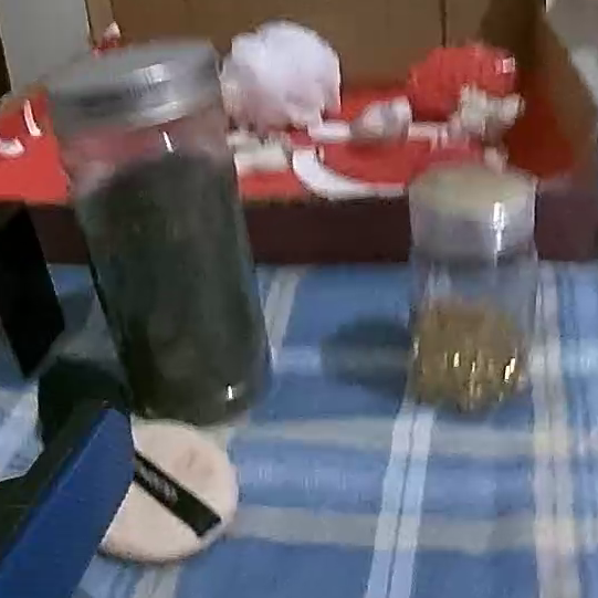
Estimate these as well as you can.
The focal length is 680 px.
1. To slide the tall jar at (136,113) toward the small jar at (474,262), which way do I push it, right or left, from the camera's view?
Right.
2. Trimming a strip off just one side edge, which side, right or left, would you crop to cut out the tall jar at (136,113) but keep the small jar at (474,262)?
Left.
